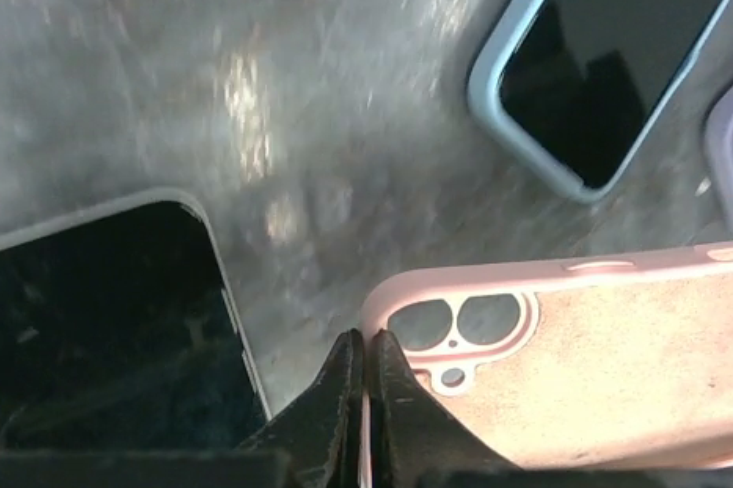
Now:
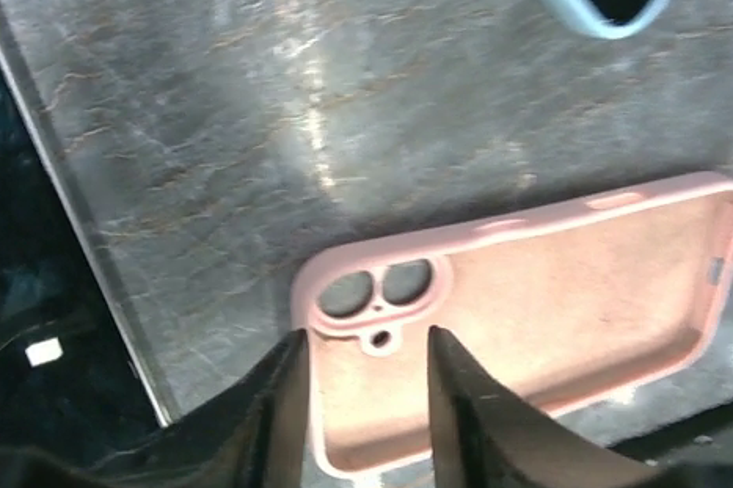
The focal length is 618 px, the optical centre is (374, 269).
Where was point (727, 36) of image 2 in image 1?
[662, 181]
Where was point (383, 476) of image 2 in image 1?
out of view
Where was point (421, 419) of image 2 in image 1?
hidden
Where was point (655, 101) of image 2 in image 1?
[618, 230]
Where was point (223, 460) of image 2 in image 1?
on the gripper
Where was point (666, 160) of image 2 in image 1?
hidden
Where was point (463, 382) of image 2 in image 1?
on the gripper
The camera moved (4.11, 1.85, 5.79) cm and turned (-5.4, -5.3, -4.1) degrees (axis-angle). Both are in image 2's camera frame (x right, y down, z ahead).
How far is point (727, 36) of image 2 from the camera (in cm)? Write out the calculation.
Same point in image 1: (662, 181)
Lens distortion: small
With the camera's turn undone = (662, 181) rotated by (5.4, 5.3, 4.1) degrees = (749, 139)
Parallax in y = 139 − 36 = 103 px
Pixels from centre = 139 − 269 = -130 px
Depth = (focal length × move down − pixels from centre × move ahead) ÷ parallax = (618 × 1.85 − (-130) × 5.79) ÷ 103 = (1143.3 − (-752.7)) ÷ 103 = 1896 ÷ 103 = 18.4 cm
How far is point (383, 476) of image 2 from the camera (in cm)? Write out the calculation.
Same point in image 1: out of view, so can't triangulate
Depth ≈ 20.8 cm
